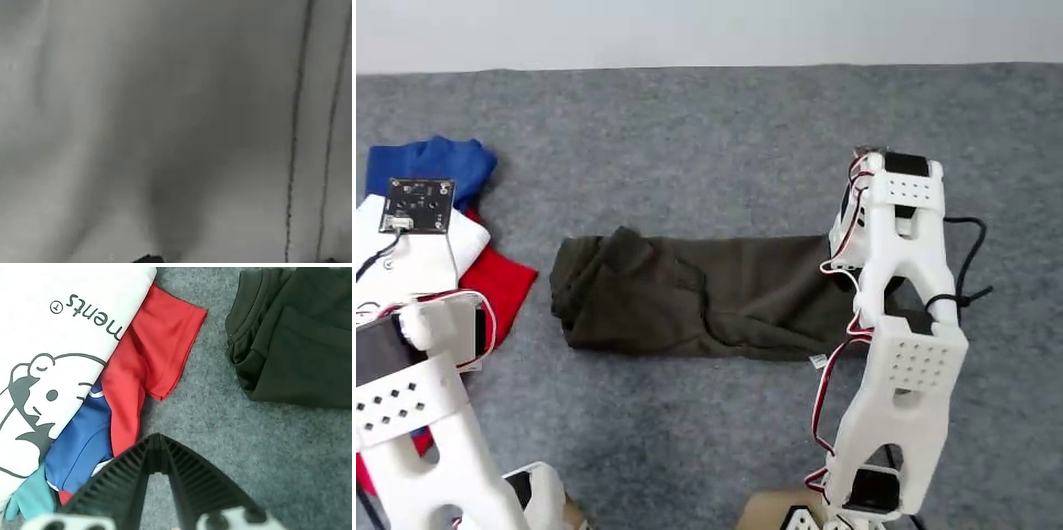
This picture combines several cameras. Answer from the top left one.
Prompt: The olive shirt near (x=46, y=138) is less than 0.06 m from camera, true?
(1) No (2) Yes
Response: (1) No

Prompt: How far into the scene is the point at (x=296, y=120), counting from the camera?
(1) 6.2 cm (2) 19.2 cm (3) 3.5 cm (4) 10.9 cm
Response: (4) 10.9 cm

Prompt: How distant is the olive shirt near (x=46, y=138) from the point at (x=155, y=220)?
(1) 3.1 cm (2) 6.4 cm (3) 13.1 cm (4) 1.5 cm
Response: (1) 3.1 cm

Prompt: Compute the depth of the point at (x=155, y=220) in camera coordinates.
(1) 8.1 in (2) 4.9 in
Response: (2) 4.9 in

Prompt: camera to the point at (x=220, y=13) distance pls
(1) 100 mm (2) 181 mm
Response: (1) 100 mm

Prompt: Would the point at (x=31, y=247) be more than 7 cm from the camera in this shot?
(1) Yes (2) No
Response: (1) Yes

